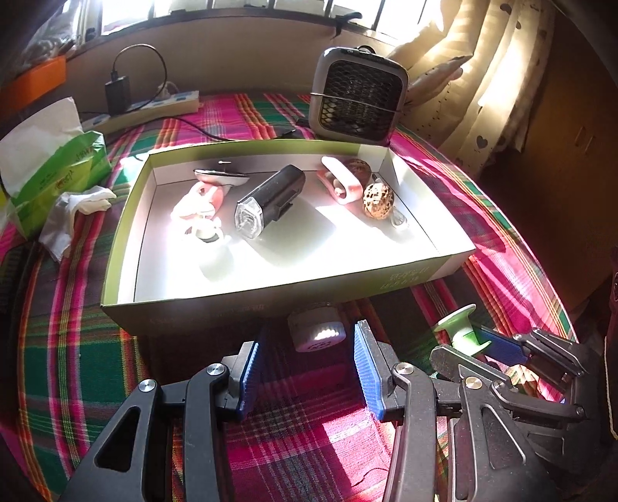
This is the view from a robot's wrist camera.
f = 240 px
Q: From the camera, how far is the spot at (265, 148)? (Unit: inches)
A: 7.6
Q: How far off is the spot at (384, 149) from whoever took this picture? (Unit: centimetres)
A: 22.8
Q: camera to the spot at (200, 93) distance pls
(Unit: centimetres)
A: 39.2
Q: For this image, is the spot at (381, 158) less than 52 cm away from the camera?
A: Yes.
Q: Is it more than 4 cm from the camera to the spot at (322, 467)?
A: Yes.
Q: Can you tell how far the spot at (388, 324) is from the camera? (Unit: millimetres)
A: 144
